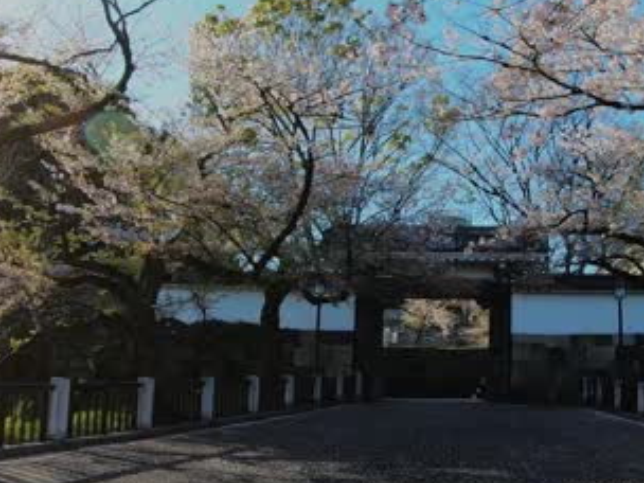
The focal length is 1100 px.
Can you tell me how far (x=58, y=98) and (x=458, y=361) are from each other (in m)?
32.9

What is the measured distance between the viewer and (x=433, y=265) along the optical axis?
126 ft

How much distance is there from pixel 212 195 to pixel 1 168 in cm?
560

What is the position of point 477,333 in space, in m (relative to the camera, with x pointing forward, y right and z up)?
(66.99, 9.50, -5.65)

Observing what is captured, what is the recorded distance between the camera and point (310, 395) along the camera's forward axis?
1465 inches

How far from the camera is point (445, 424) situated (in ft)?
84.5

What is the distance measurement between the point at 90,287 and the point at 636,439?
14350 mm

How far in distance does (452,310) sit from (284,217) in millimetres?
37670

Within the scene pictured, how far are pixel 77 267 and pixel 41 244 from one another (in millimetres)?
1920

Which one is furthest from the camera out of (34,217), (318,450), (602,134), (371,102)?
(371,102)

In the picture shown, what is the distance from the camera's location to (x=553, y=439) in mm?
20721

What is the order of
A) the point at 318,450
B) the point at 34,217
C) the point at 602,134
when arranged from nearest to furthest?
the point at 318,450, the point at 602,134, the point at 34,217

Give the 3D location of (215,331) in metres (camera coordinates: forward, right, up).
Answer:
(38.99, -3.64, -3.11)

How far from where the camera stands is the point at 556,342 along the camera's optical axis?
47.8m

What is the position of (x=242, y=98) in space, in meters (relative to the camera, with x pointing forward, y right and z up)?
(27.71, -1.94, 3.54)

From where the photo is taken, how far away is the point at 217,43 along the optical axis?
30250mm

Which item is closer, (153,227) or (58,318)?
(153,227)

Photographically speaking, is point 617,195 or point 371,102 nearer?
point 617,195

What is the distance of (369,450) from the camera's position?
56.4 feet

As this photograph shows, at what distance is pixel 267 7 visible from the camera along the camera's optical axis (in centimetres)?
3589

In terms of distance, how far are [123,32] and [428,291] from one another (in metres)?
27.6

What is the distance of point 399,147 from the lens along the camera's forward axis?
3622 cm

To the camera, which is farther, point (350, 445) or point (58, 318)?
point (58, 318)
